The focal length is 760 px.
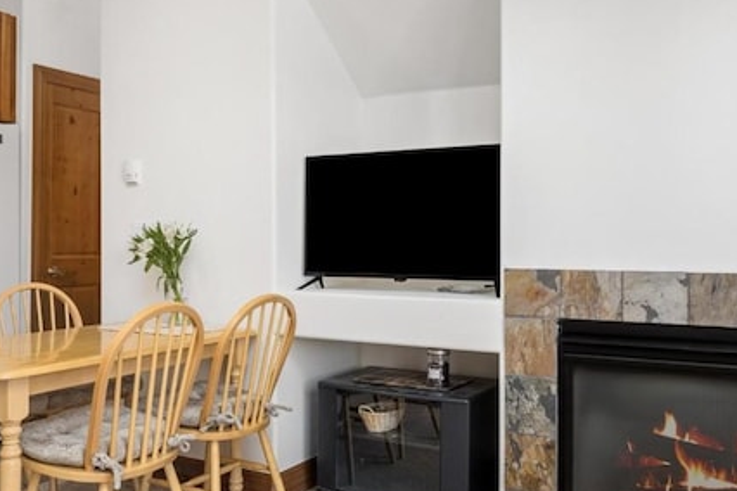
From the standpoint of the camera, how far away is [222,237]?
3.35 m

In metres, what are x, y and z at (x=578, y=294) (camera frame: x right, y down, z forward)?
(0.71, 0.17, 2.56)

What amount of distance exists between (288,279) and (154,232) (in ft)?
2.03

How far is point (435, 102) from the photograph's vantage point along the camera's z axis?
3618 mm

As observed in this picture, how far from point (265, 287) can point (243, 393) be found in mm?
505

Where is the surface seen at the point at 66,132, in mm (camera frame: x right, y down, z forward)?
(-1952, -733, 4952)

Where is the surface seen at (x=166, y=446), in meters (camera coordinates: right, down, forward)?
(-0.65, 0.65, 2.47)

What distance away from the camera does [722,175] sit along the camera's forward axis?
2.34 m

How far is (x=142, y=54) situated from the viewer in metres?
3.59

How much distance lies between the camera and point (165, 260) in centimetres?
331

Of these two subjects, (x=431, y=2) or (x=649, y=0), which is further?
(x=431, y=2)

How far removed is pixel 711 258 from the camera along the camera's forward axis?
2.36m

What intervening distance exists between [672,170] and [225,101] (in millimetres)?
1885

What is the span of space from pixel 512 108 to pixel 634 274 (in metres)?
0.71

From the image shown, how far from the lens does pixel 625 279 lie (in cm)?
248

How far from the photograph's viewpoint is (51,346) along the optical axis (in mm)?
2675

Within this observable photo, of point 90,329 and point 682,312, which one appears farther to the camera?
point 90,329

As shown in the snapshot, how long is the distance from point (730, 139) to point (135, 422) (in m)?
2.07

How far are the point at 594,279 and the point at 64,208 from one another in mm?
3587

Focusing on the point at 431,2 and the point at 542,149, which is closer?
the point at 542,149

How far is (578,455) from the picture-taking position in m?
2.61
